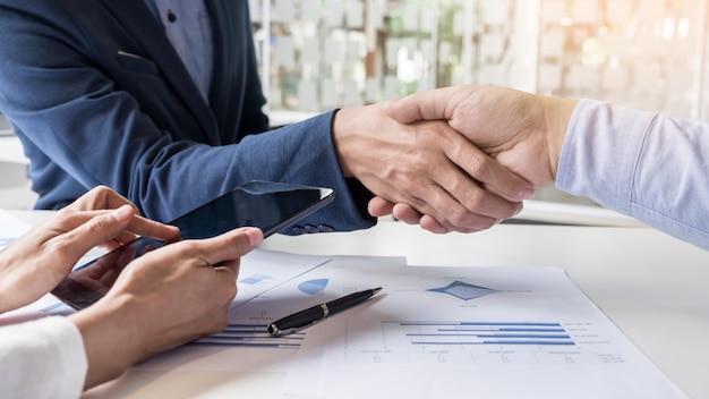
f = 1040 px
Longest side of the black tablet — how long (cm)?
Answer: 24.7
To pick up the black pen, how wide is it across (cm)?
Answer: 1.1
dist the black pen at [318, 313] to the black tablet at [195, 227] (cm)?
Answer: 14.5
